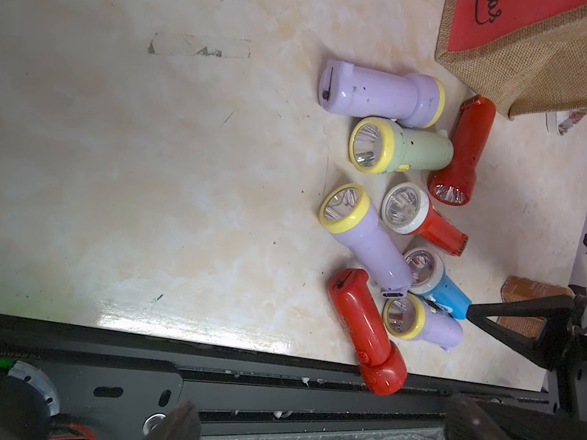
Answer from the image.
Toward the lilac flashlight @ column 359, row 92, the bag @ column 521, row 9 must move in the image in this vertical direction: down.
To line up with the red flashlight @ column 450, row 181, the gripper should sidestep right.
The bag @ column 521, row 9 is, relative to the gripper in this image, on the right.
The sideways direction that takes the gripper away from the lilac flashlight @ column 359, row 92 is left.
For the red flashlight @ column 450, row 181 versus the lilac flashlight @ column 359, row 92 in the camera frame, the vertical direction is down.
